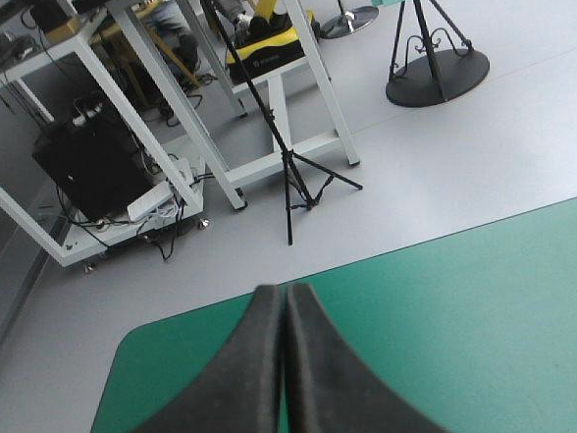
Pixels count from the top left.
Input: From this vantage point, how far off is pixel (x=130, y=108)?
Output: About 1.72 metres
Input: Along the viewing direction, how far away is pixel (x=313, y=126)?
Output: About 2.32 metres
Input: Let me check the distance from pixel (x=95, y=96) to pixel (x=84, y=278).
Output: About 0.79 metres
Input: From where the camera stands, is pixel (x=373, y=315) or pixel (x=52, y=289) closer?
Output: Pixel (x=373, y=315)
